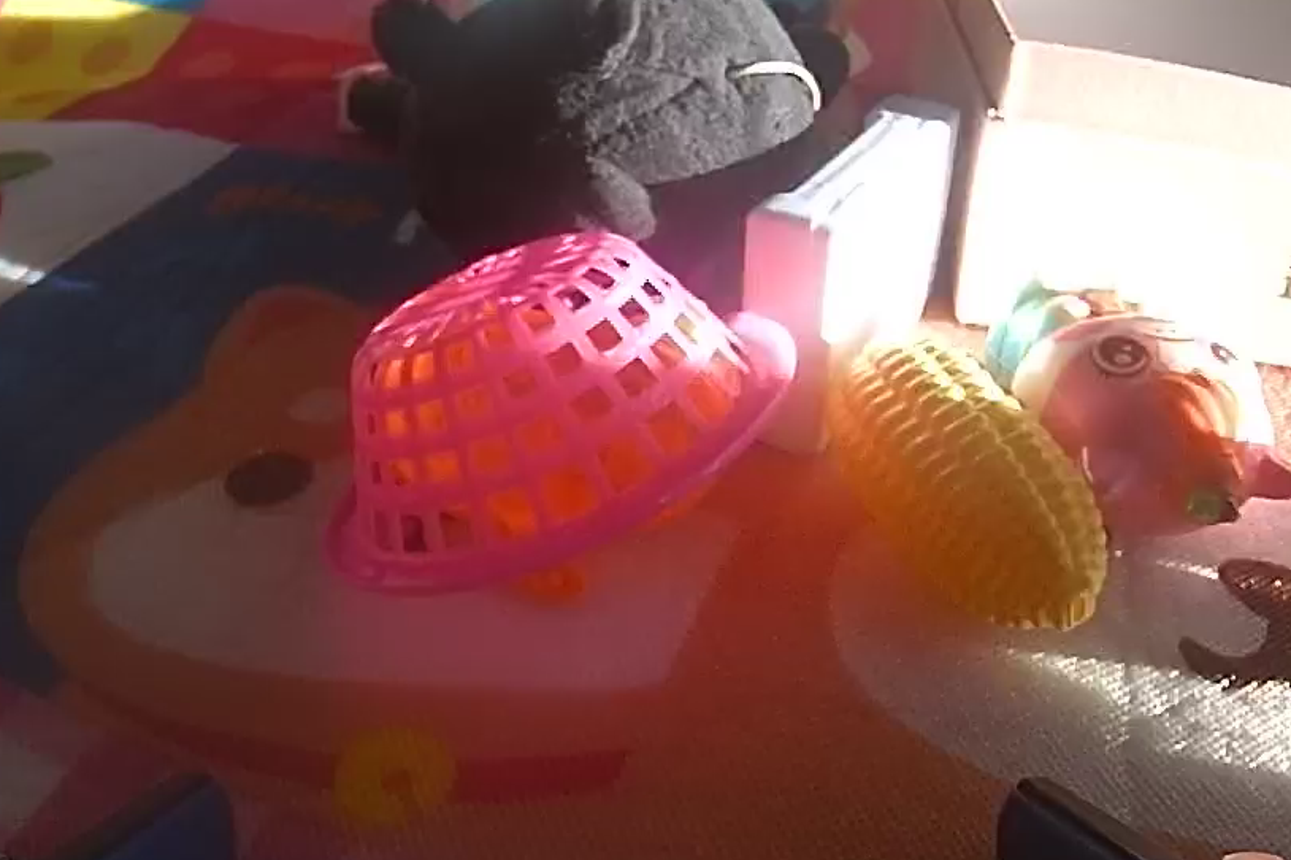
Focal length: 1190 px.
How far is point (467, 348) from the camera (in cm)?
16.5
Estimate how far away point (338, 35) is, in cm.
41.8
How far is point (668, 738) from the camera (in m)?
0.168
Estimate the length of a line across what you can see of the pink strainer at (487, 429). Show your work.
Actual size ≈ 6.4 cm
Endpoints: (344, 501), (715, 315)
Size in pixels = √((715 − 344)² + (501 − 315)²) = 415 px
